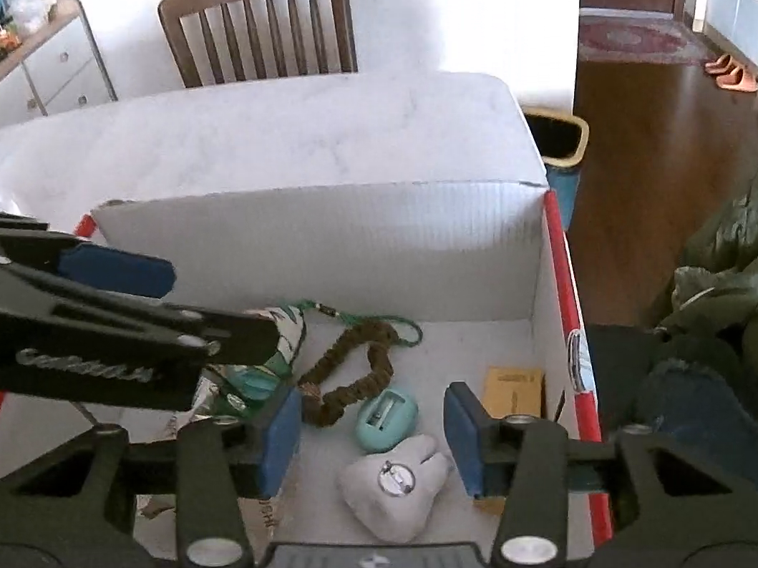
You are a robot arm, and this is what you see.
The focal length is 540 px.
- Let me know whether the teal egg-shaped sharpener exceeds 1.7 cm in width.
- yep
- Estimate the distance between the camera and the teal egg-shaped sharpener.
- 27.7 cm
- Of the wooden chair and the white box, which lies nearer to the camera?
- the white box
